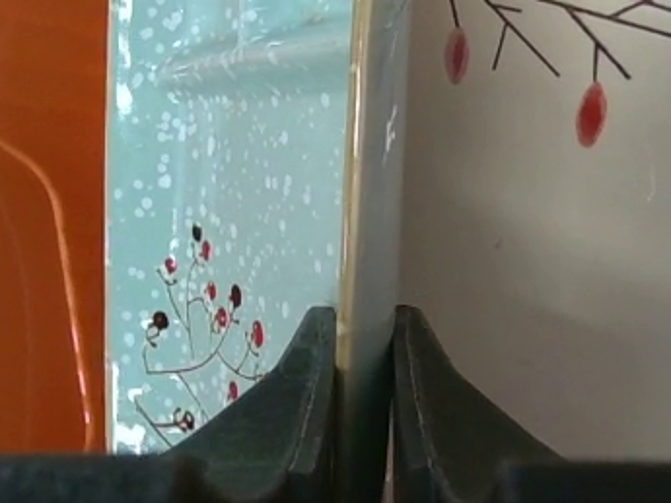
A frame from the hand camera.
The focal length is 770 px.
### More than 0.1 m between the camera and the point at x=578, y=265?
Yes.

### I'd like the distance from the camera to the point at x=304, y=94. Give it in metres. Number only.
0.174

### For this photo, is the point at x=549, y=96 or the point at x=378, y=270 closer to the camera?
point at x=378, y=270

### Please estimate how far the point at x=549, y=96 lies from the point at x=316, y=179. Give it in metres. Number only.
0.055

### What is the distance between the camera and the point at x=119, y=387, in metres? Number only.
0.225

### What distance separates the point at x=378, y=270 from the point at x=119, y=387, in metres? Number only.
0.132

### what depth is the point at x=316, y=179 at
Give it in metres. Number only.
0.175

